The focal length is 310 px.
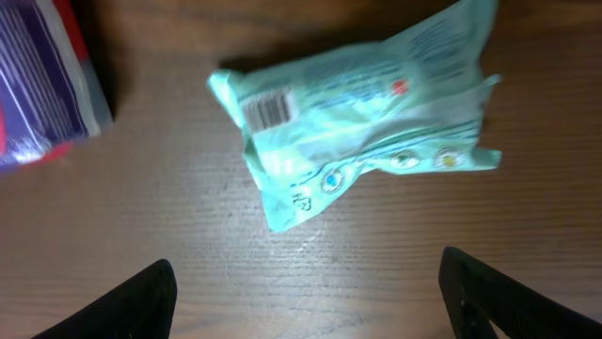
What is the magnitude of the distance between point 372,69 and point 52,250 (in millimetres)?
231

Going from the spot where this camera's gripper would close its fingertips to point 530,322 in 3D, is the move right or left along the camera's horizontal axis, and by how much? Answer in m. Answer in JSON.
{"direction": "right", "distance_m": 0.045}

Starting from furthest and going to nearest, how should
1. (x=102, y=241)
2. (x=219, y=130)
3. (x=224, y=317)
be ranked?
(x=224, y=317) → (x=102, y=241) → (x=219, y=130)

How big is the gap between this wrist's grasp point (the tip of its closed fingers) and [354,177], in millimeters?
63

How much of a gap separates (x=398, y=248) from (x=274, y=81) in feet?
0.429

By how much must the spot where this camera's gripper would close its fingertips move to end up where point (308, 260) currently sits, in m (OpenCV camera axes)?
(0.007, 0.025, 0.105)

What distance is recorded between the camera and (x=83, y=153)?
174 millimetres

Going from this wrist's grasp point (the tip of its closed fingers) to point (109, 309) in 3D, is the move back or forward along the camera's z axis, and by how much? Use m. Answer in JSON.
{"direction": "back", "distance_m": 0.029}

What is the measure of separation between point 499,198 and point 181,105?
0.621ft

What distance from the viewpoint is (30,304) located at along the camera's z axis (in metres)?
0.222

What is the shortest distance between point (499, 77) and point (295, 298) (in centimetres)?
18.2

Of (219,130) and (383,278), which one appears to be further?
(383,278)

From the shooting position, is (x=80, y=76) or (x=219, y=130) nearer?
(x=80, y=76)

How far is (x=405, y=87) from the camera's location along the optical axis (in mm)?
124

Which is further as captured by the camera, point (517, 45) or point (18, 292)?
point (18, 292)

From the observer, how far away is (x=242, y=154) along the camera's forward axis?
17.2cm

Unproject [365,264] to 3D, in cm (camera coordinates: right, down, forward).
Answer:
(4.4, 6.3, 20.0)

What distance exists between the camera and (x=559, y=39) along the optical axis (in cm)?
14.5

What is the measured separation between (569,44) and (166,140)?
0.211 metres

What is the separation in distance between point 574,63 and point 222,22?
0.174m

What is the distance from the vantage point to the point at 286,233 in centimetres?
19.2

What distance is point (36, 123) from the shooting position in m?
0.113

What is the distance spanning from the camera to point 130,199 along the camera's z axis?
7.30 inches

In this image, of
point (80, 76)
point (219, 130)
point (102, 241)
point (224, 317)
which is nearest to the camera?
point (80, 76)

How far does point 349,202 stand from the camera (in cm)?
18.3

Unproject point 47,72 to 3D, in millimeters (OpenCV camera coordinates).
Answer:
(-96, -36, 116)

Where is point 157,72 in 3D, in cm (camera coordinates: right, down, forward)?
(-7.2, -4.9, 15.6)
